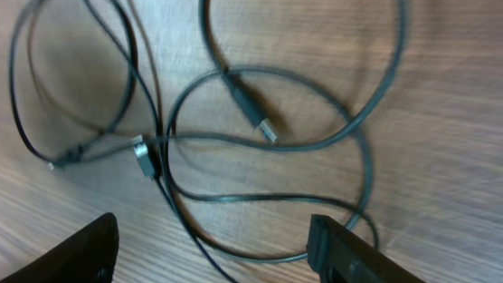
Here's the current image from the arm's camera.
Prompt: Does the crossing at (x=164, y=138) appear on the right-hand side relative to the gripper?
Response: No

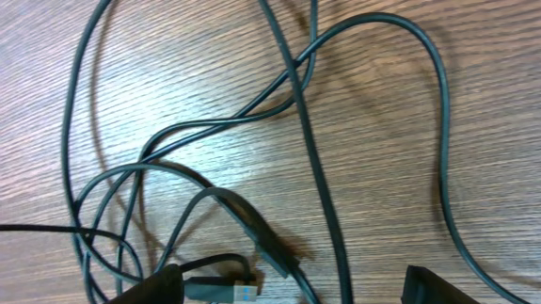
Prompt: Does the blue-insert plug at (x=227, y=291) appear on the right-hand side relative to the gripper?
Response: No

